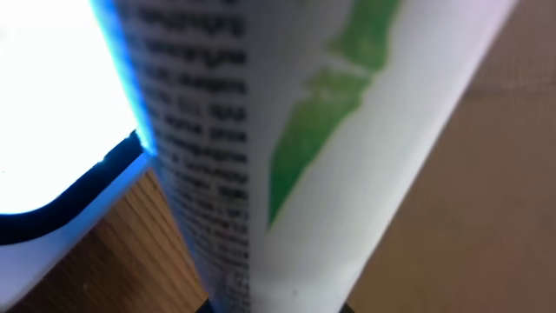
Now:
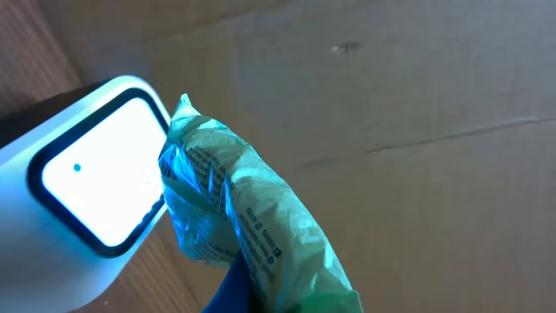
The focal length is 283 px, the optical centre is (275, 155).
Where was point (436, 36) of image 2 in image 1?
out of view
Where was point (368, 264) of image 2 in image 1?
[478, 268]
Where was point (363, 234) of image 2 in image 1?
[486, 225]
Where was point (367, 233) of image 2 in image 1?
[494, 225]
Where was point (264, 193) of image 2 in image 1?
moved
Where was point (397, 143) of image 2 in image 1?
out of view
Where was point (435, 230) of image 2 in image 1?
out of view
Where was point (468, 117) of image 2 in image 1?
out of view
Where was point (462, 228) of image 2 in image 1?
out of view
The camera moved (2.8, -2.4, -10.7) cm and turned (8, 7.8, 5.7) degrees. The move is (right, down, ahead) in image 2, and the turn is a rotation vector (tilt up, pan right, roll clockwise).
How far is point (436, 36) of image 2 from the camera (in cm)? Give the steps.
In image 1: out of view, so can't triangulate
Estimated depth ~ 22.8 cm
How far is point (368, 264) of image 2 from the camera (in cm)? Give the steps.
In image 1: (478, 268)
Lens distortion: small
Without the rotation = (478, 268) rotated by (-8, -7.8, -5.7) degrees = (446, 285)
Parallax in x = 446 - 368 = 78 px
Pixels from centre = 446 - 275 = 171 px
Depth = (focal length * move right - pixels from centre * move ahead) / parallax = (283 * 2.8 - 171 * (-10.7)) / 78 = (792.4 - (-1829.7)) / 78 = 2622.1 / 78 = 33.6 cm
